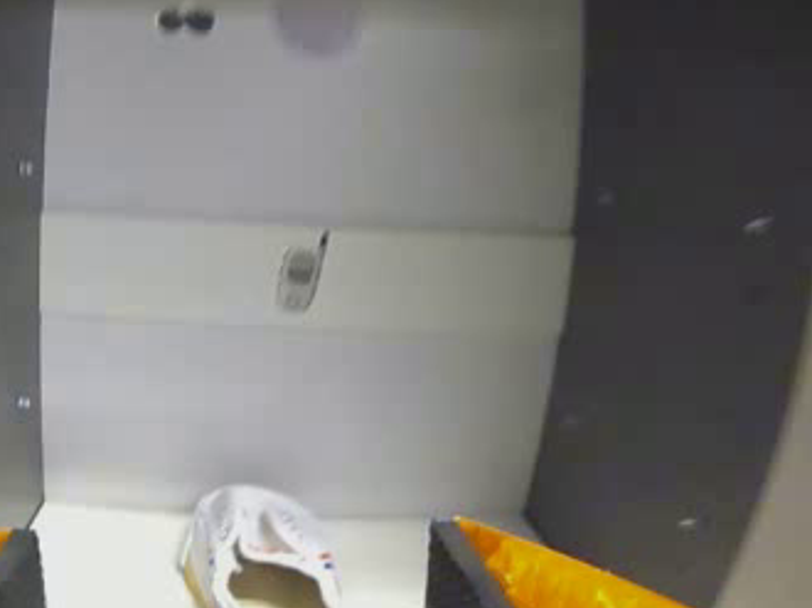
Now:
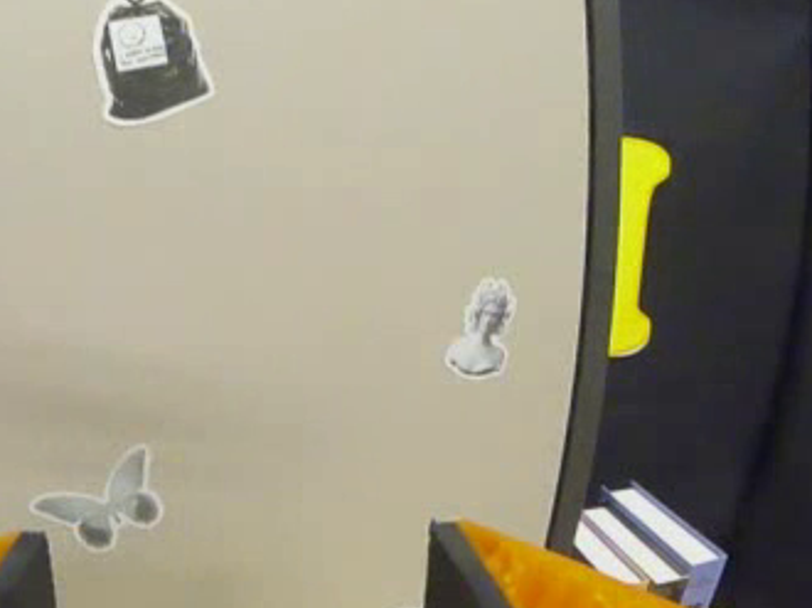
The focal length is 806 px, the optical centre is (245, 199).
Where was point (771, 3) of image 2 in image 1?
out of view
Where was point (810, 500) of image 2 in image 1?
out of view
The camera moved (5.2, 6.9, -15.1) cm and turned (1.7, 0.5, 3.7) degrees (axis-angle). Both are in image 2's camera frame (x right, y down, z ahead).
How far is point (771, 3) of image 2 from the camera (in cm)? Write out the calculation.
Same point in image 1: out of view, so can't triangulate
Estimated depth ~ 84.6 cm
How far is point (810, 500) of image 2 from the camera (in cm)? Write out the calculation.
Same point in image 1: out of view, so can't triangulate
Estimated depth ~ 81.0 cm
